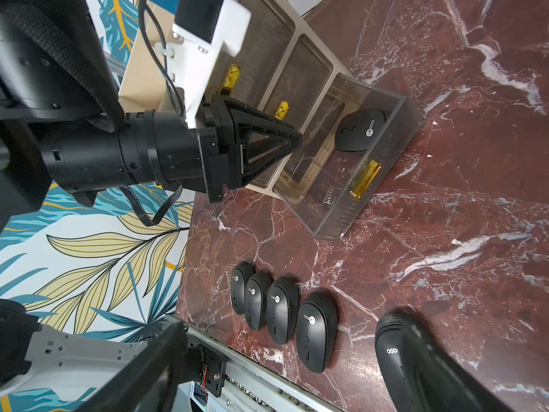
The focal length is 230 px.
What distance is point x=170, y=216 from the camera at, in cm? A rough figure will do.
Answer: 86 centimetres
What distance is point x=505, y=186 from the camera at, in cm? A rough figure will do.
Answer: 21 centimetres
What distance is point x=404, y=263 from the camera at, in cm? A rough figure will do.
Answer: 27 centimetres
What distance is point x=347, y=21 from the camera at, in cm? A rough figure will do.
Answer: 43 centimetres
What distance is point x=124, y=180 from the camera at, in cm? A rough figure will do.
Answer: 20 centimetres
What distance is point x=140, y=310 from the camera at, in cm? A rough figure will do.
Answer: 77 centimetres
